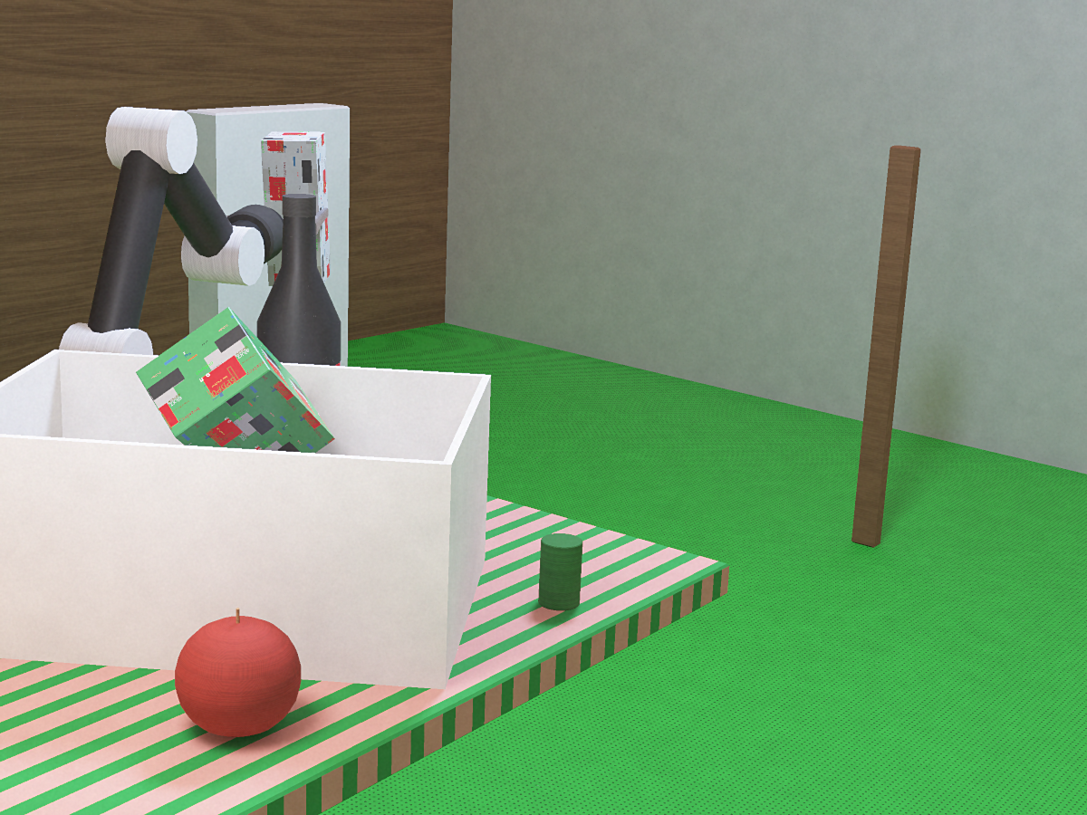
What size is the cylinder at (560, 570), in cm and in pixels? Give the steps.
Actual span ~ 6.2 cm
Endpoints: (558, 610), (562, 534)
Span in pixels = sqrt((562 - 558)**2 + (610 - 534)**2) = 76 px
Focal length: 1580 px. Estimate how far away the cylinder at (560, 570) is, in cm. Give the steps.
Depth = focal length * actual span / span in pixels = 1580 * 6.2 / 76 = 128.9 cm
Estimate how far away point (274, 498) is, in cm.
111.3
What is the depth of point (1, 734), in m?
1.05
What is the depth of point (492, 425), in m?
4.24
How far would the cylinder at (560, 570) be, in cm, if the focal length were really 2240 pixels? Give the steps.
Depth = focal length * actual span / span in pixels = 2240 * 6.2 / 76 = 182.7 cm
